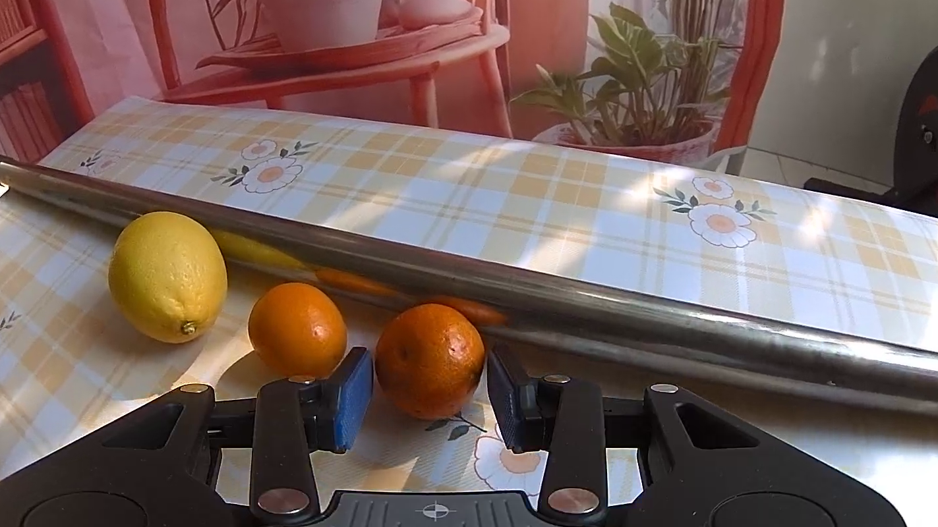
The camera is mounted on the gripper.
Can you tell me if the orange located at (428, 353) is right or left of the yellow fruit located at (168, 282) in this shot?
Right.
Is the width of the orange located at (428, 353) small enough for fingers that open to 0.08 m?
Yes.
